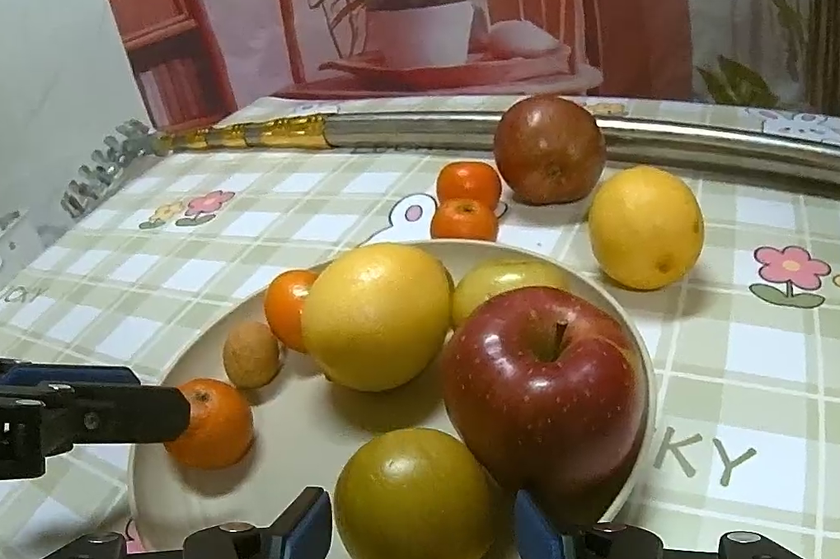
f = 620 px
Q: Which side of the frame, right or left, would you cut away to lose the glossy reddish-brown round fruit at (550, 152) while keeping the yellow-green fruit at (376, 316)?
A: Right.
Q: Turning the image 90 degrees clockwise, in which half would the glossy reddish-brown round fruit at (550, 152) land, top or bottom?
A: Bottom.
Q: If you scatter-plot the objects' pixel coordinates on matplotlib's default y-up axes without inverting them, which of the yellow-green fruit at (376, 316) or the glossy reddish-brown round fruit at (550, 152) is plotted lower?
A: The glossy reddish-brown round fruit.
